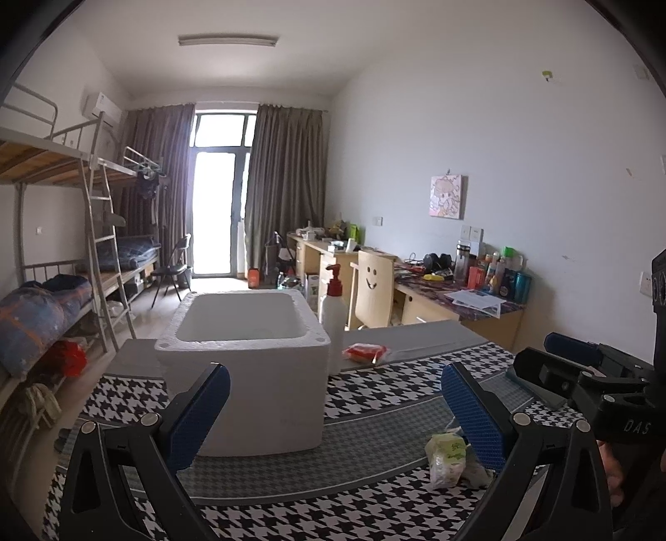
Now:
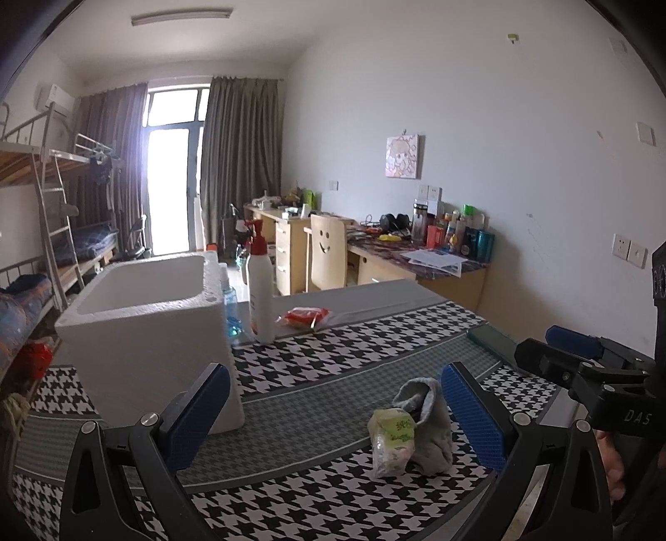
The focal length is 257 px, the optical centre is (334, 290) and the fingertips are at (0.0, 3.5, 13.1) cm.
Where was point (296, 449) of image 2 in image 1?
[366, 466]
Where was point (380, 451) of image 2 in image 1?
[439, 466]
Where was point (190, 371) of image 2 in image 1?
[282, 400]
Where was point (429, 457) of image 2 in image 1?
[476, 473]
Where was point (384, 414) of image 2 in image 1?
[442, 437]
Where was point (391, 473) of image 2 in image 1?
[446, 484]
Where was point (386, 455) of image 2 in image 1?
[444, 470]
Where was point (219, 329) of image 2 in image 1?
[324, 366]
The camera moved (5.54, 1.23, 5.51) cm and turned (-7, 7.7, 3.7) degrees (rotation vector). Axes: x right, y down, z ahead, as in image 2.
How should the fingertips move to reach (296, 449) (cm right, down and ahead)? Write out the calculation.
Same point in image 1: (366, 466)
Lens distortion: too large to triangulate
Depth by eye ≈ 23.4 cm
Right of the camera ≈ -4.0 cm
Down from the camera ≈ 17.0 cm
Offset = (right, down, depth) − fingertips = (-4.0, 17.0, 23.4) − (0.0, 3.5, 13.1) = (-4.0, 13.5, 10.3) cm
Would the fingertips close on that exact spot? no
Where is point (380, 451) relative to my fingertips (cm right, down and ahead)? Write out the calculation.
Same point in image 1: (439, 466)
Lens distortion: too large to triangulate
Depth by eye ≈ 20.9 cm
Right of the camera ≈ 4.3 cm
Down from the camera ≈ 15.5 cm
Offset = (right, down, depth) − fingertips = (4.3, 15.5, 20.9) − (0.0, 3.5, 13.1) = (4.3, 12.0, 7.8) cm
Would the fingertips close on that exact spot? no
